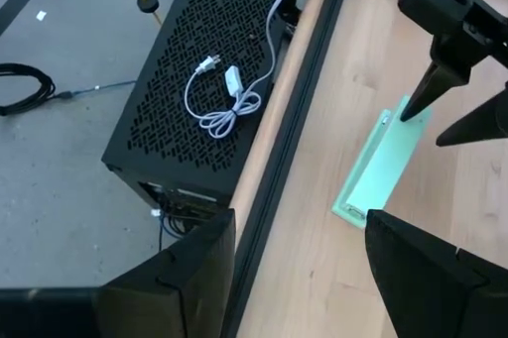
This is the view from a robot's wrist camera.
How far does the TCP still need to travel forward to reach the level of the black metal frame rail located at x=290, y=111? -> about 18.7 centimetres
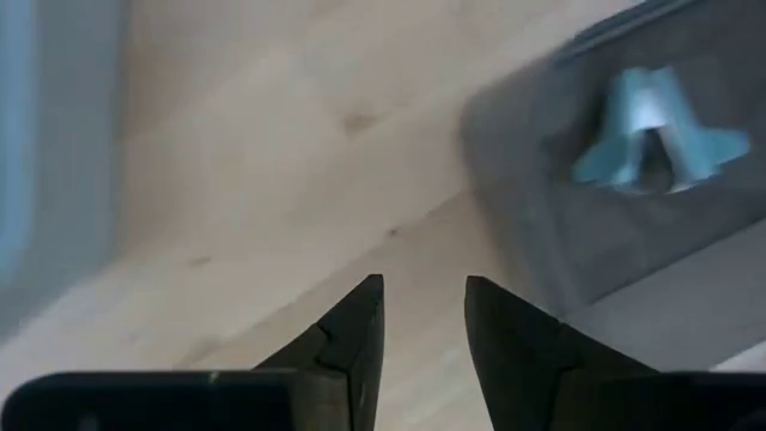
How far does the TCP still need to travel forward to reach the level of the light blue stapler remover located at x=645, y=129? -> about 8.7 centimetres
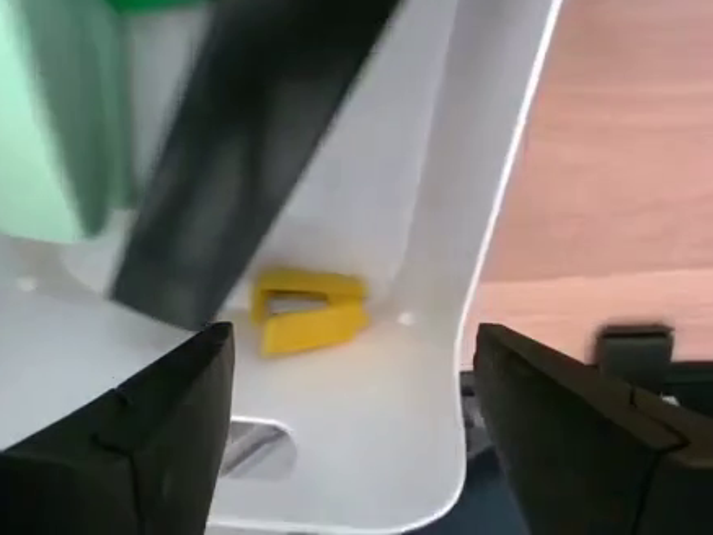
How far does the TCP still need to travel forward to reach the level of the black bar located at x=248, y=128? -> about 2.6 centimetres
